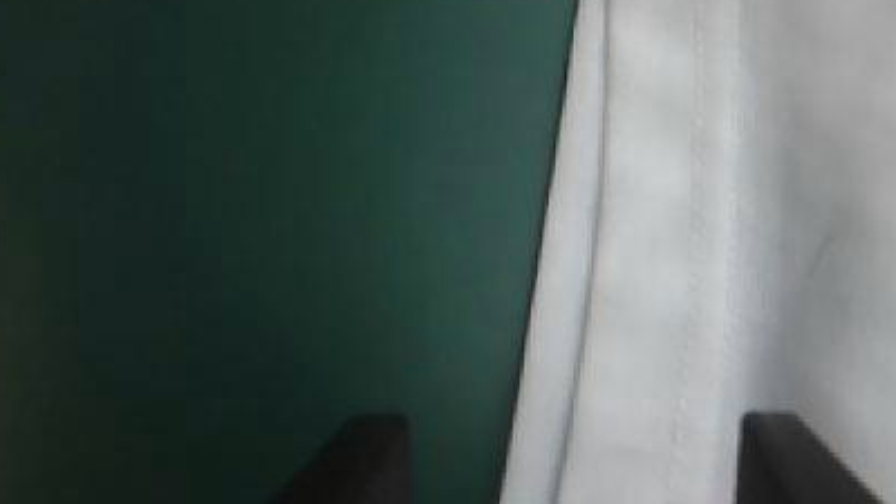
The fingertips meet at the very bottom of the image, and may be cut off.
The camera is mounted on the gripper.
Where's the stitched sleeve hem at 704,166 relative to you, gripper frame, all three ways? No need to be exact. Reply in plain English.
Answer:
Expressed in the hand's own frame, the displacement to the stitched sleeve hem at 704,166 is 1 inch right, 1 inch up and 3 inches forward.
